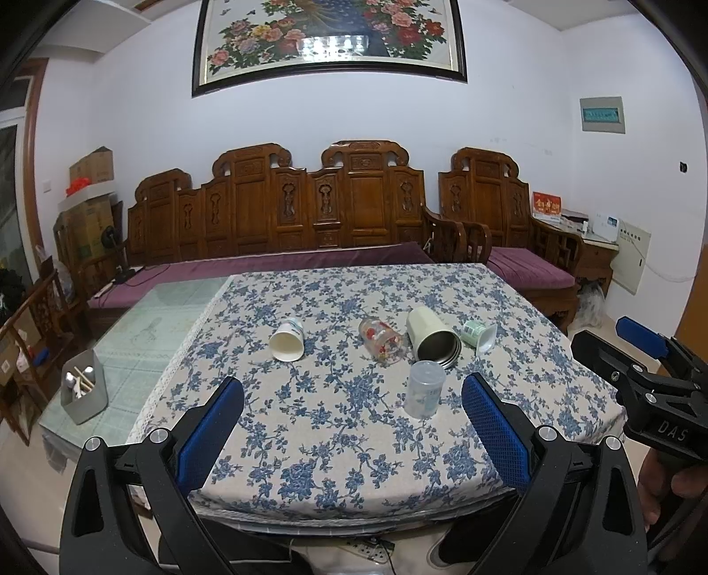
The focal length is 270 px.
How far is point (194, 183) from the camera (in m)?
1.468
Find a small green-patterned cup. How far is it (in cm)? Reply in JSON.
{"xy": [479, 334], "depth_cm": 51.2}
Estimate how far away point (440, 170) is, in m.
1.528
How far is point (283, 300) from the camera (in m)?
0.774
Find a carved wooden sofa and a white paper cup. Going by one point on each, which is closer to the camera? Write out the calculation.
Carved wooden sofa: pixel (319, 212), depth: about 154.1 cm
White paper cup: pixel (288, 341), depth: about 52.2 cm
Compare the depths: 52.2 < 154.1
Closer: white paper cup
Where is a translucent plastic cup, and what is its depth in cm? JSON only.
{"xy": [425, 389], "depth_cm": 36.9}
